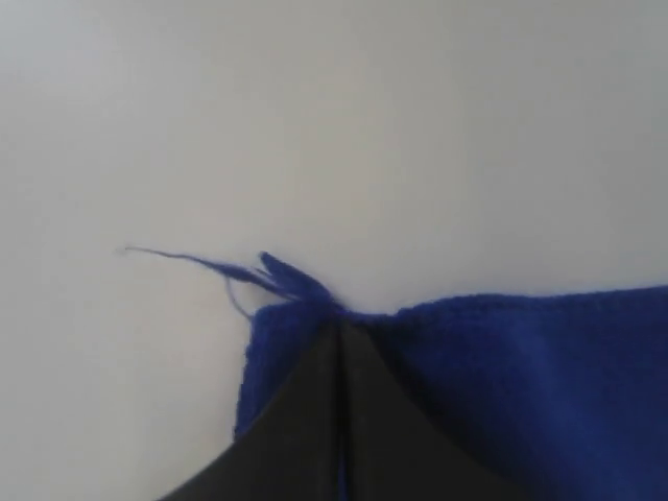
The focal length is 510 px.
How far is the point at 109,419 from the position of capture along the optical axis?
0.142 m

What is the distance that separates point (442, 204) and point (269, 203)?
49mm

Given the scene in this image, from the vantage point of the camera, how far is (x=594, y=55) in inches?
5.71

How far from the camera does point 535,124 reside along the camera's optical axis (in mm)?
144

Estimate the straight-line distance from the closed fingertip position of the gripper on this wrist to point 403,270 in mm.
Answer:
35

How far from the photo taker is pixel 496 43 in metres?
0.148

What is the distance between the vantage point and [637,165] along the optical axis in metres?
0.140

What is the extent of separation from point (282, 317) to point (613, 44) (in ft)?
0.391

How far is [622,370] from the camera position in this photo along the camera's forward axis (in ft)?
0.417

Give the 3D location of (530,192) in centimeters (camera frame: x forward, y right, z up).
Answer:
(14.2, 5.4, 1.0)

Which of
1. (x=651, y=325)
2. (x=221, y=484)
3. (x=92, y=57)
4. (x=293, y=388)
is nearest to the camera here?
(x=221, y=484)

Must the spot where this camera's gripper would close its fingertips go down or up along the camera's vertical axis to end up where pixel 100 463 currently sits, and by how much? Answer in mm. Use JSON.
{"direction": "down", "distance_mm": 32}

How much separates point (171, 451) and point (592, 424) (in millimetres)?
108

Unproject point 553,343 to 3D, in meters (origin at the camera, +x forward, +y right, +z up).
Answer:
(0.130, 0.056, -0.029)

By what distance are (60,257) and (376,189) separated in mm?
93

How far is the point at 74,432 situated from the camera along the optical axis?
14.3cm

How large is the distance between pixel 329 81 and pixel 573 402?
4.20 inches

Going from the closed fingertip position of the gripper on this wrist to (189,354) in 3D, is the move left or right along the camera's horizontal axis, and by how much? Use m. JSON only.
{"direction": "left", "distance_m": 0.041}

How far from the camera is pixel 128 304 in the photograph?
146 mm

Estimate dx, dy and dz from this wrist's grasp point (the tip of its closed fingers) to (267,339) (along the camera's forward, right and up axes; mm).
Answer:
(19, -19, 2)

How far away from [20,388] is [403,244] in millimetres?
115

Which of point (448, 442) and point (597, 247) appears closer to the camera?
point (448, 442)

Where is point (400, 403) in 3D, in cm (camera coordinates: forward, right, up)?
(8.3, 1.1, -2.8)

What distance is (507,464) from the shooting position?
0.416 feet

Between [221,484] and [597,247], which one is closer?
[221,484]

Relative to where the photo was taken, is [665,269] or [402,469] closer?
[402,469]

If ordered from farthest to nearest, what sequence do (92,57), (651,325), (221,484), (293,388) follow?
(92,57) > (651,325) > (293,388) > (221,484)
